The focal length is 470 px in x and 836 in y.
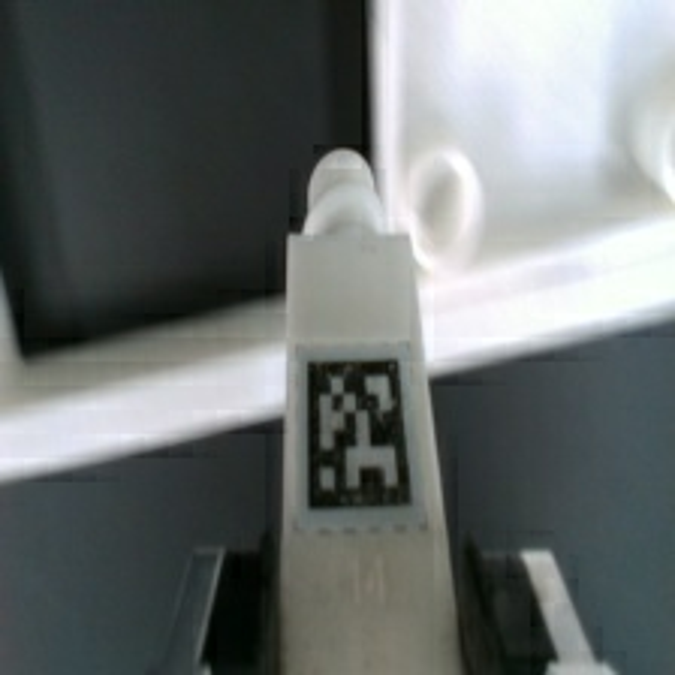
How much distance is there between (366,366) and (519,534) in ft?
0.80

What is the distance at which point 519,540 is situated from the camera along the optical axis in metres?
0.29

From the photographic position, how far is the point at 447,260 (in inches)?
9.23

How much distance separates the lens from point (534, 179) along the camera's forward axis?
23.4 cm

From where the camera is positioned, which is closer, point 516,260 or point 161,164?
point 161,164

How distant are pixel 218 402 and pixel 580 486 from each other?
0.21 m

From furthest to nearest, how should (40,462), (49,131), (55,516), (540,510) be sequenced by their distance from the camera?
1. (540,510)
2. (55,516)
3. (40,462)
4. (49,131)

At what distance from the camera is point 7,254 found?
8.81 inches

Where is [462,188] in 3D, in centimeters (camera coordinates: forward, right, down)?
(23.1, 5.8, -3.9)

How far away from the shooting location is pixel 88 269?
229mm

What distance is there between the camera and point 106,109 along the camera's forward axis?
0.695 feet

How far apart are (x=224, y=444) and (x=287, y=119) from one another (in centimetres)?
10.5

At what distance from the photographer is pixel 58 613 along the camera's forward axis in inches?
11.09

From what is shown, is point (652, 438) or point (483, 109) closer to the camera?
point (483, 109)

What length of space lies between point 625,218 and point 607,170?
0.76 inches

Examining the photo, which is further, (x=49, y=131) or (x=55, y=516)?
(x=55, y=516)

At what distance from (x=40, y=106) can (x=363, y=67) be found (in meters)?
0.14

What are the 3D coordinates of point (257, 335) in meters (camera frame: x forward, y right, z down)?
(0.235, -0.042, 0.001)

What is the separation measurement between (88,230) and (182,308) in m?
0.05

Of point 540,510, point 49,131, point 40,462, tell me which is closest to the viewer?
point 49,131

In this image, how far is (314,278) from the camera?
0.302ft

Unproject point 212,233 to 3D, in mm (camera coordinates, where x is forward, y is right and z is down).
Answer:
(228, -62, -27)

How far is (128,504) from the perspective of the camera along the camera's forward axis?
264mm
